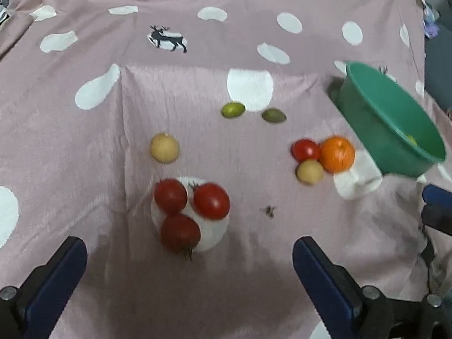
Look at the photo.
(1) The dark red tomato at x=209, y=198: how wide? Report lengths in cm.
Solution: I'd put it at 2.9 centimeters.
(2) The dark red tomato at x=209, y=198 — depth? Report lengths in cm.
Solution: Close to 19.4 centimeters.
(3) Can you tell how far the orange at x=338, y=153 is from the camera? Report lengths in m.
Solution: 0.247 meters from the camera.
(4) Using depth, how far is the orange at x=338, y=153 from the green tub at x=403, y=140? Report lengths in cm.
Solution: 8.7 centimeters or so.
